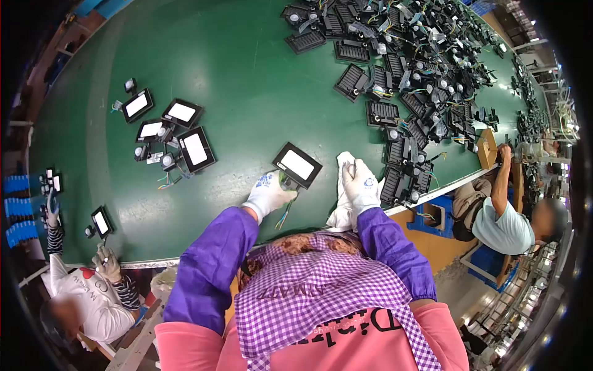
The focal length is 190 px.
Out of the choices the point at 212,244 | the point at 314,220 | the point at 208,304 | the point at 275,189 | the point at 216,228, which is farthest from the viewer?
the point at 314,220

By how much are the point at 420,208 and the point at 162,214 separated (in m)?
1.51

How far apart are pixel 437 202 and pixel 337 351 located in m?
1.21

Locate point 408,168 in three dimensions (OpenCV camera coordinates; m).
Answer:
(0.329, -0.060, 0.480)

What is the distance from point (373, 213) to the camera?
0.41 meters

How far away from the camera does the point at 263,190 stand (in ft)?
1.27

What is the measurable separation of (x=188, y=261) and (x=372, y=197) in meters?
0.43

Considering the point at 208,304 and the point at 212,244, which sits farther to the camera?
the point at 212,244

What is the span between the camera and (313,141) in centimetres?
48.7

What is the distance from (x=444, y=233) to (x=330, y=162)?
1.10 meters

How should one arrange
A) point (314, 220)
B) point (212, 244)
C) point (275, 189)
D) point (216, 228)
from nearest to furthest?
1. point (212, 244)
2. point (216, 228)
3. point (275, 189)
4. point (314, 220)

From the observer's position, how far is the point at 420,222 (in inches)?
47.77

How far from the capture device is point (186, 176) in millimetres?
423

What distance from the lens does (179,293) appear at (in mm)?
199

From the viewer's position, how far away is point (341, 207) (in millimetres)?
482

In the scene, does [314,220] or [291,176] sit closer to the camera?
[291,176]

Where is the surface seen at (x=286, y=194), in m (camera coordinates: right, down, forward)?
(-0.017, 0.013, 0.405)

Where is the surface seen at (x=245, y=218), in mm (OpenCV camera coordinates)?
(-89, 54, 335)

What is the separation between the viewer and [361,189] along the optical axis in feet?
1.46

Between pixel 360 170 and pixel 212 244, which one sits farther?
pixel 360 170

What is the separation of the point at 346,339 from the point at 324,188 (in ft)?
1.25

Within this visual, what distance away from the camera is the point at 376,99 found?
1.557ft

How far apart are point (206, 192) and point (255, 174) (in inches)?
5.71
